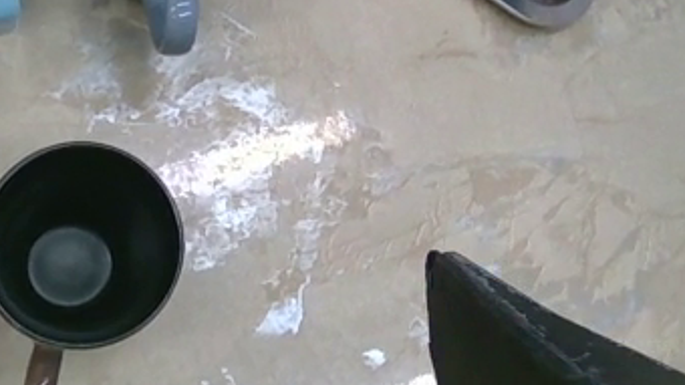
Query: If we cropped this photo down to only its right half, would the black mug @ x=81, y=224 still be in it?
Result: no
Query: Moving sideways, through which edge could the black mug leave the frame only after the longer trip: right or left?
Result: right
